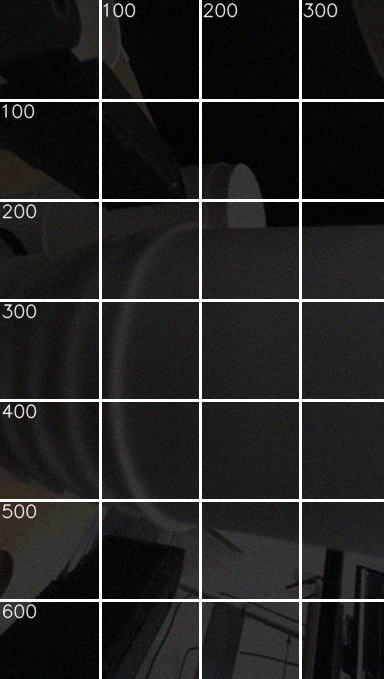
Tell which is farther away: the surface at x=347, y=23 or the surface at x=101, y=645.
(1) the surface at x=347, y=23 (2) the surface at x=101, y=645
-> 1
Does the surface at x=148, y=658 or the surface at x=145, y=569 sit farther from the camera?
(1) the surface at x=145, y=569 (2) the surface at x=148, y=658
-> 2
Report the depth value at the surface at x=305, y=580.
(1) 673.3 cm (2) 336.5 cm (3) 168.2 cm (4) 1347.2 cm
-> 2
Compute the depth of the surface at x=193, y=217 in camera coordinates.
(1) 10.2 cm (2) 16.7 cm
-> 2
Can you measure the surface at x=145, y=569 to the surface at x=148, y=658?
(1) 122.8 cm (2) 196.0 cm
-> 2
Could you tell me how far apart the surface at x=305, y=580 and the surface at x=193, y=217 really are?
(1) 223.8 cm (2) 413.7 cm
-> 2
